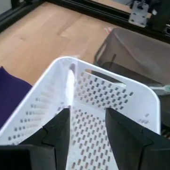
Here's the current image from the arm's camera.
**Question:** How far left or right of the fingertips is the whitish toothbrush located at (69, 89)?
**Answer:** Left: 1.5 centimeters

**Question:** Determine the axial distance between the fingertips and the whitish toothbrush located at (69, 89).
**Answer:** 9.2 centimeters

